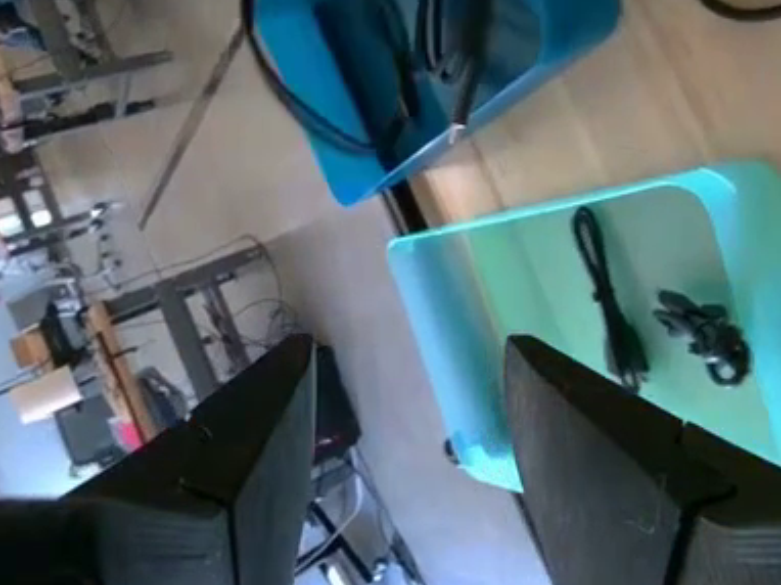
### From the tips of the fingers, how far forward along the approach axis is the light teal bin at 510,293?
About 35.1 cm

### What is the blue bin at 555,1's position relative to the fingertips, in the tool frame?
Right: 8.4 cm, up: 6.5 cm and forward: 23.0 cm

### gripper has to go left to reach the light teal bin at 510,293? Reply YES or NO.
NO

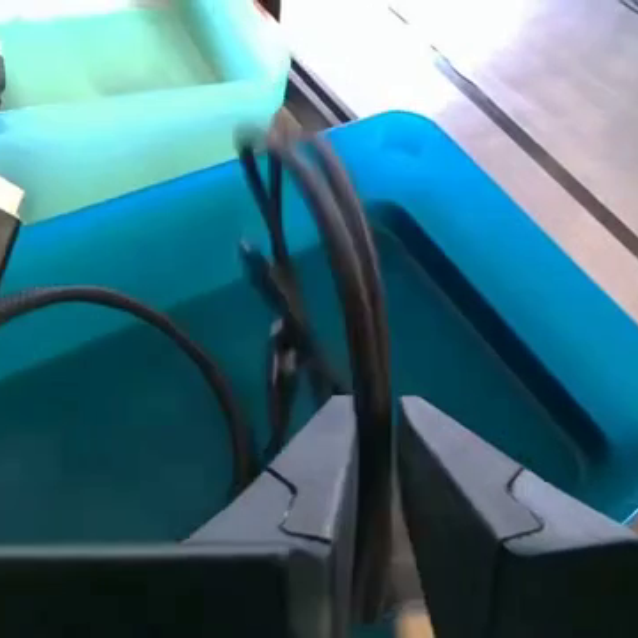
### From the tips of the fingers, how far forward along the approach axis is the blue bin at 78,449?
About 9.2 cm

### What is the teal bin at 137,80's position relative to the fingertips, in the tool frame?
Left: 12.5 cm, up: 6.9 cm and forward: 27.2 cm

### gripper has to go left to reach the blue bin at 78,449? Reply YES or NO.
YES

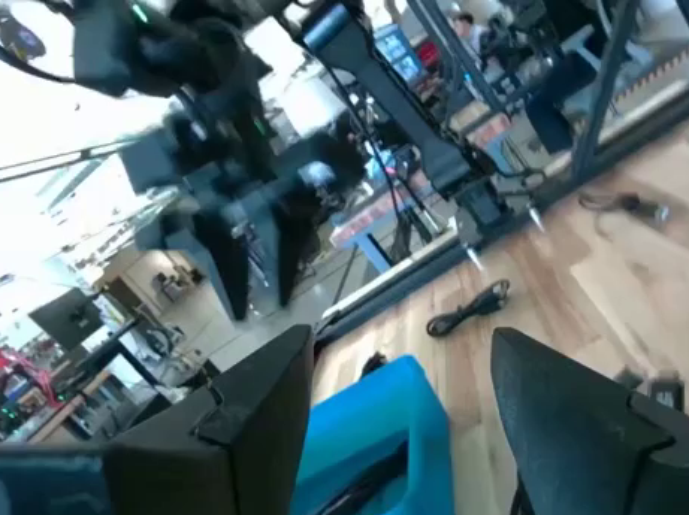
### From the tips of the fingers, how far forward along the approach axis is the blue bin at 386,411?
About 31.1 cm

